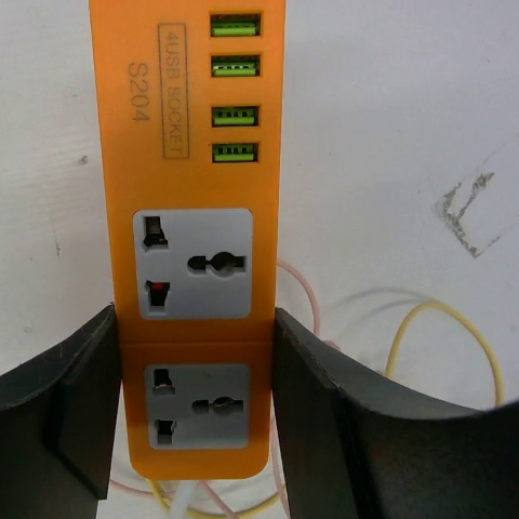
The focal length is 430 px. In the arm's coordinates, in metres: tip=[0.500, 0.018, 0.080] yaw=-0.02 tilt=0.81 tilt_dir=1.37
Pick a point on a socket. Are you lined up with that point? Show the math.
Socket: pixel (194, 253)
Spot straight below the gripper: (197, 317)
Offset right in the picture ≈ -0.005 m
Offset up in the picture ≈ 0.024 m
Picture right, in the arm's axes = (cos(yaw), sin(yaw)) = (cos(-0.02), sin(-0.02)) = (1.000, -0.020)
Picture up, in the arm's axes = (-sin(yaw), cos(yaw)) = (0.020, 1.000)
Move = offset right · picture right + offset up · picture up = -0.005 · (1.000, -0.020) + 0.024 · (0.020, 1.000) = (-0.005, 0.024) m
Goal = tip + move = (0.500, 0.018) + (-0.005, 0.024) = (0.495, 0.042) m
Distance to move = √((-0.005)² + 0.024²) = 0.025 m
Lined up (within 0.02 m)? 0.025 ≥ 0.02, so no
